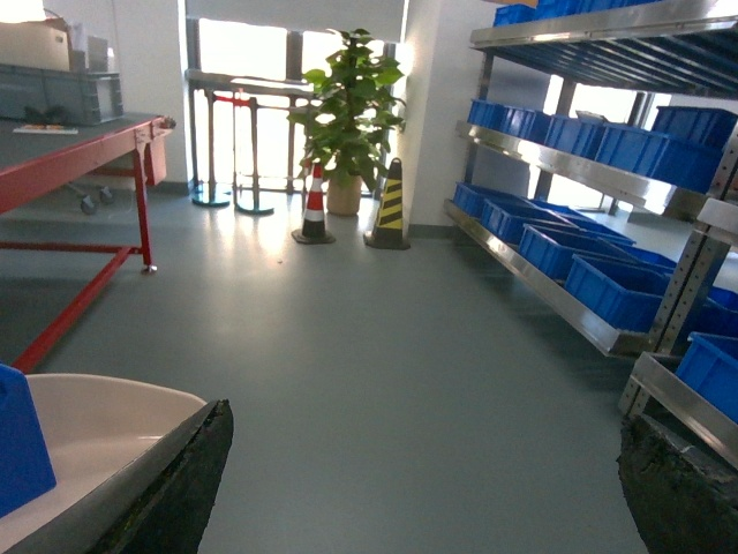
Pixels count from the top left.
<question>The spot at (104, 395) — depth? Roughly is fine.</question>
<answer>0.3m</answer>
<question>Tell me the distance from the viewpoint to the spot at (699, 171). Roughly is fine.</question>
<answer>1.6m</answer>
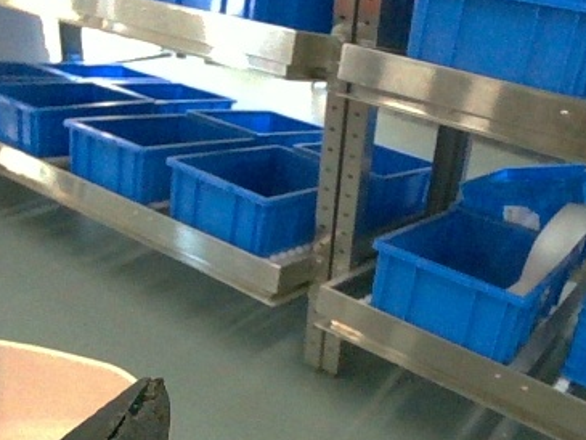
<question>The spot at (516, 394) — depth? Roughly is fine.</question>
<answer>1.2m</answer>
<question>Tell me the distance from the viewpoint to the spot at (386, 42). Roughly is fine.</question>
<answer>1.4m</answer>
